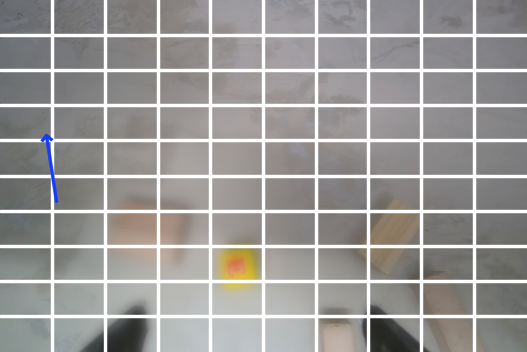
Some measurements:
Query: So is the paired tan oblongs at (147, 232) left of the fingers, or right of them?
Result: left
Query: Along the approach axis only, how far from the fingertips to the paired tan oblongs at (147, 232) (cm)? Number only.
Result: 12.5
